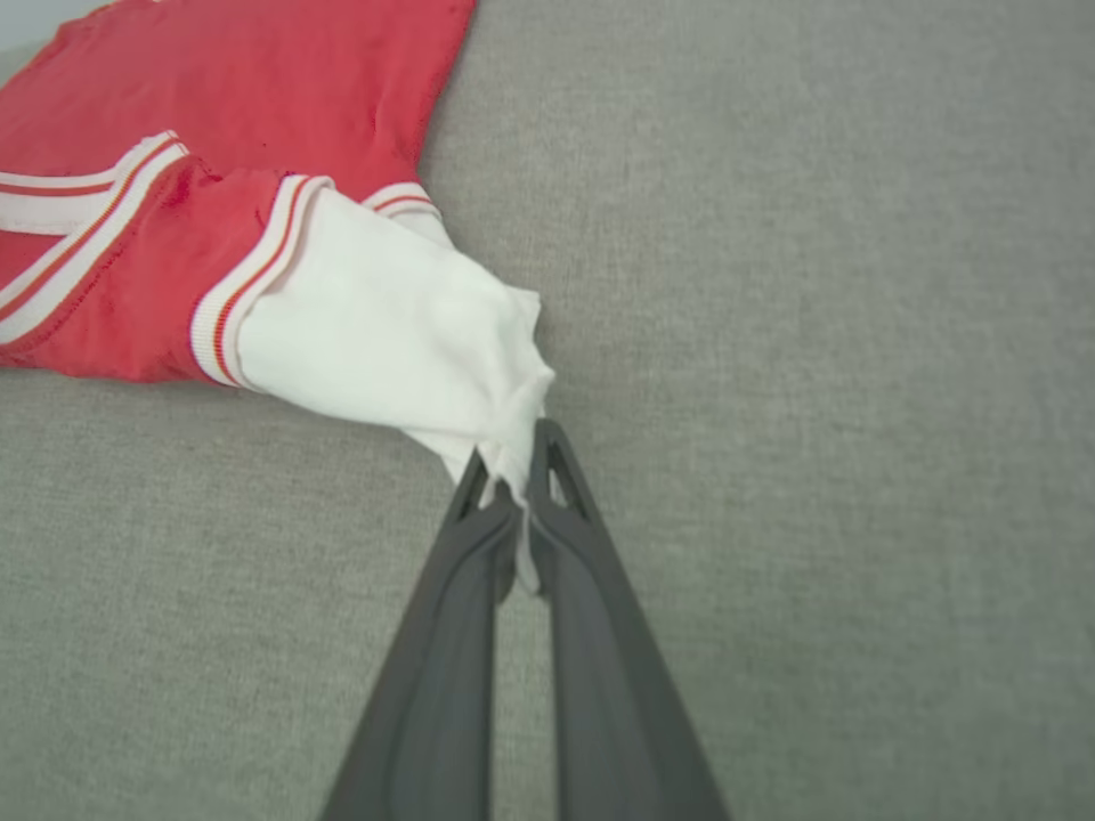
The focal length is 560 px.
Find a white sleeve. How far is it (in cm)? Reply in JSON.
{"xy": [388, 334], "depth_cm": 14.2}
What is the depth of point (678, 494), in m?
0.15
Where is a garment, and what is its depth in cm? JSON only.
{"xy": [145, 271], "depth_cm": 18.3}
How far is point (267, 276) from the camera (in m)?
0.16
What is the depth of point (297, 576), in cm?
16.0
